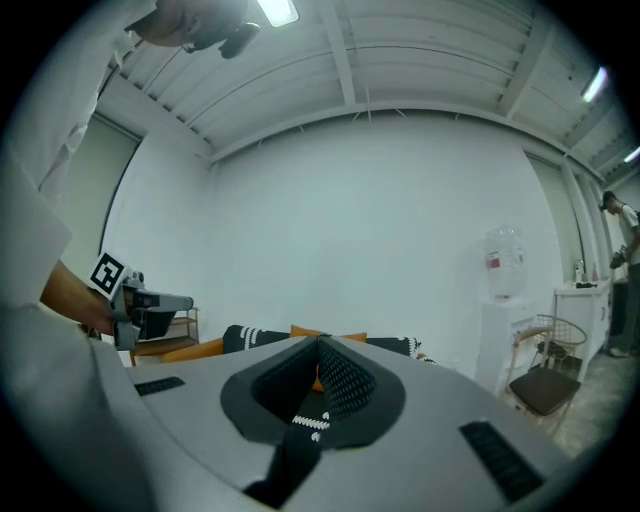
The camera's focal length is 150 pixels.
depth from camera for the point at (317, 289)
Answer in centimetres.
103.8cm
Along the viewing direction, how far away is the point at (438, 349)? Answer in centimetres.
73.9cm
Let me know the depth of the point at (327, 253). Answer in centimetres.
105.6cm
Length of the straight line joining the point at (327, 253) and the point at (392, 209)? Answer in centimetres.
55.6cm
